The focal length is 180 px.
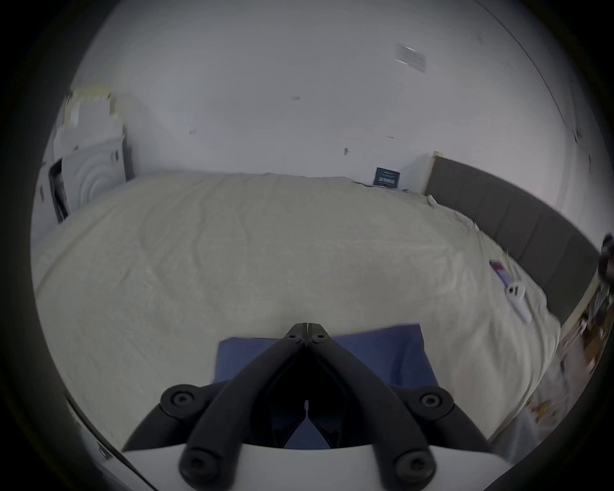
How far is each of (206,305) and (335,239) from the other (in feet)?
0.97

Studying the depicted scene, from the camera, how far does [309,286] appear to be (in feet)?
0.94

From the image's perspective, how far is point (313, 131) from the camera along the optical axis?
91.4 cm

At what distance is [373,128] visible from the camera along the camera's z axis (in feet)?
2.95

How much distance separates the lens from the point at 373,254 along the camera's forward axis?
1.239 ft

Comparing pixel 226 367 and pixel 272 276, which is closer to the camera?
pixel 226 367

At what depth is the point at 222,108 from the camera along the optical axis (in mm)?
798

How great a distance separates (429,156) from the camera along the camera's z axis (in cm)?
96.5

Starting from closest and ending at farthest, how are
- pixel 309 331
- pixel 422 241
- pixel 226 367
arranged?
pixel 309 331 < pixel 226 367 < pixel 422 241

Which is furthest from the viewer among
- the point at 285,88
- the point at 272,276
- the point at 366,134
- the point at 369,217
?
the point at 366,134

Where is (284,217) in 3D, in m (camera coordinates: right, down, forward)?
(-0.063, -0.075, 0.471)

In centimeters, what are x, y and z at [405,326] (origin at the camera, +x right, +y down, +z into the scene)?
(14.7, 12.1, 23.1)

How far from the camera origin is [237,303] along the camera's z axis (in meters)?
0.24

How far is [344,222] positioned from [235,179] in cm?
58.4

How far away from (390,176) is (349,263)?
3.237 feet

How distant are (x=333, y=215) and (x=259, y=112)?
82.8 cm

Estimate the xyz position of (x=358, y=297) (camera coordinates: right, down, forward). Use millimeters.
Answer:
(80, 83, 276)

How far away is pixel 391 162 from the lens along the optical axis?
101.2cm

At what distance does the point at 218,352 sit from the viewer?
0.570 feet

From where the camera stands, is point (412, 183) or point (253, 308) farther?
point (412, 183)

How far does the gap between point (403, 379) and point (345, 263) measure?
0.23 meters

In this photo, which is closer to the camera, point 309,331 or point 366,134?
point 309,331

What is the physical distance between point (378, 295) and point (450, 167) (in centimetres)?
98.8
